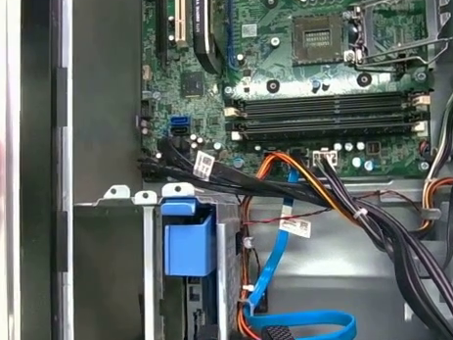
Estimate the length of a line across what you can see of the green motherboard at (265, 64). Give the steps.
Physical size ≈ 24.4 cm
Edge pixels: (143, 63), (428, 66)
Size in the image = √((428 - 143)² + (66 - 63)²) = 285 px
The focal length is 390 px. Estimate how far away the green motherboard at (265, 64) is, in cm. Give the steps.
Depth = focal length × physical size / size in the image = 390 × 24.4 / 285 = 33.4 cm
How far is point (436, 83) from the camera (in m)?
0.319
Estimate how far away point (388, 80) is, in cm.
31.8
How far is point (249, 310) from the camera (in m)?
0.264
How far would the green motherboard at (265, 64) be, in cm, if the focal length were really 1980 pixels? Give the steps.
Depth = focal length × physical size / size in the image = 1980 × 24.4 / 285 = 169.5 cm
